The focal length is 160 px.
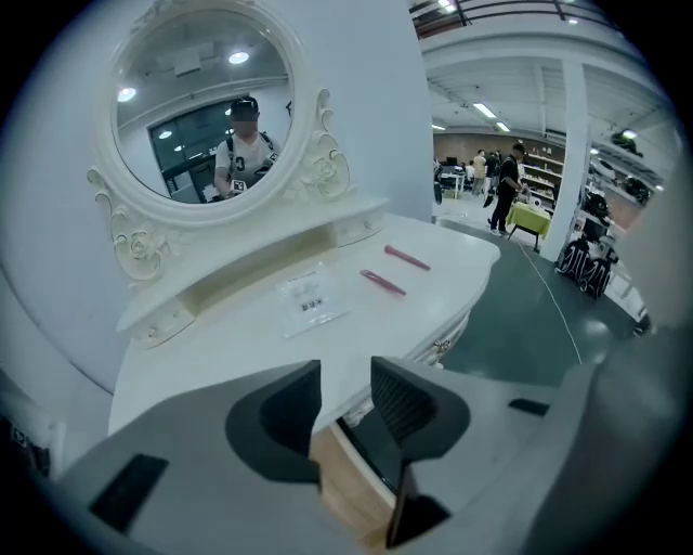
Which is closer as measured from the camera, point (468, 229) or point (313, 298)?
point (313, 298)

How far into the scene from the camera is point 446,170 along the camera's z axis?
3930 millimetres

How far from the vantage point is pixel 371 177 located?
1.673 ft

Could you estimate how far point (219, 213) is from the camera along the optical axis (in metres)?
0.306

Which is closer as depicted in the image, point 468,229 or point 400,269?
point 400,269

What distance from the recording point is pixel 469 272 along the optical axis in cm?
27.0

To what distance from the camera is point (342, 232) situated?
40.5cm

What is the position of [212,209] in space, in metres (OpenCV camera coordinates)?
(-0.297, -0.159, 0.295)

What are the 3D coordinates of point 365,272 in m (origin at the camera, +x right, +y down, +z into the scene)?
(0.042, -0.014, 0.319)

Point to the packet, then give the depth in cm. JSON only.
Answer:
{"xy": [312, 304], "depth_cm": 27.7}

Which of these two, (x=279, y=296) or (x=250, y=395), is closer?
(x=250, y=395)

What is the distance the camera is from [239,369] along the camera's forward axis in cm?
19.3

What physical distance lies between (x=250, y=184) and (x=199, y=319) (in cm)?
33.7

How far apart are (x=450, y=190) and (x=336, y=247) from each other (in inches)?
217.79

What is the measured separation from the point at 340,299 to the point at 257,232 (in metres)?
0.265

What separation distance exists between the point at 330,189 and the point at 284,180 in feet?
0.447

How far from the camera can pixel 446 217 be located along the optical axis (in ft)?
9.329

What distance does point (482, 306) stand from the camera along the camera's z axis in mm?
1067
